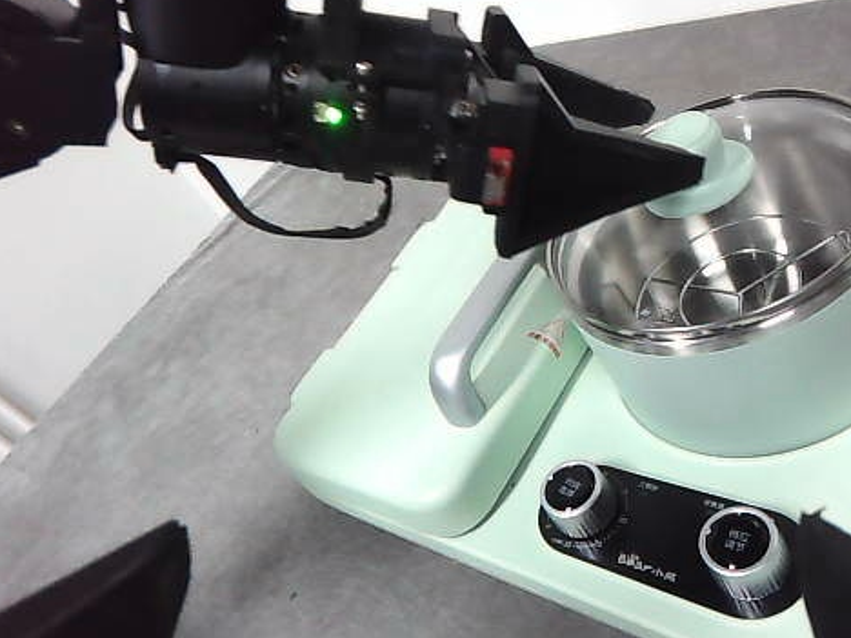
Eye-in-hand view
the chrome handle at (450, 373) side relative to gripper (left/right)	Left.
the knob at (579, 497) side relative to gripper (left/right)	Right.
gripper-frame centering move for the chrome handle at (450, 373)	Left by 21 millimeters, then down by 92 millimeters.
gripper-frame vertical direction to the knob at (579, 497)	Down.
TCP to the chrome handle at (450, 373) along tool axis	283 millimeters.
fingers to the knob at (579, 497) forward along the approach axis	232 millimeters.
